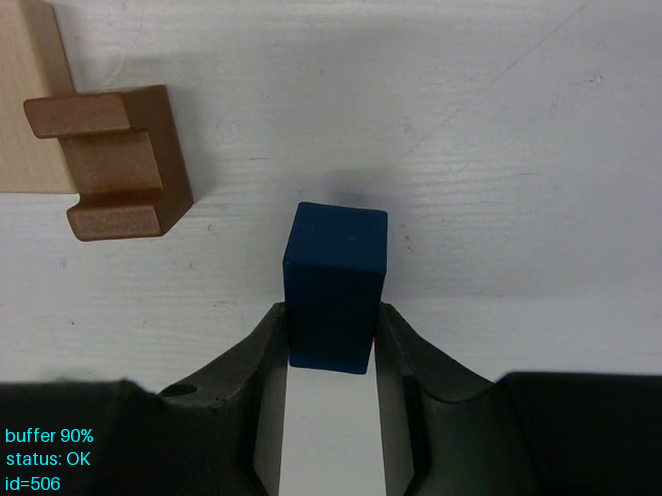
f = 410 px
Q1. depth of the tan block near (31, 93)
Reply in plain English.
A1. Maybe 122 mm.

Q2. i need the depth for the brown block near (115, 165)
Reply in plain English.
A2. I'd say 125 mm.

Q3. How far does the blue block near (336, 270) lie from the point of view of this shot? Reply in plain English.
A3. Maybe 121 mm.

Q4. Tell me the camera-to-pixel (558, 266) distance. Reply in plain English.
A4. 157 mm, roughly.

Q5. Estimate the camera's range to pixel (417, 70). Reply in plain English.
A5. 128 mm from the camera.

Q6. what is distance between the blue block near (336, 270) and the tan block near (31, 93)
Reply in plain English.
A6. 107 mm

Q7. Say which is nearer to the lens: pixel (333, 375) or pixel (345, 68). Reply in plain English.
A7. Pixel (345, 68) is closer to the camera.

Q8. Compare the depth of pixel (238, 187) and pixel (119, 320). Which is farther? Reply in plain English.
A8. The farther one is pixel (119, 320).

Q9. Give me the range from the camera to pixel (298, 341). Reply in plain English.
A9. 141 mm.

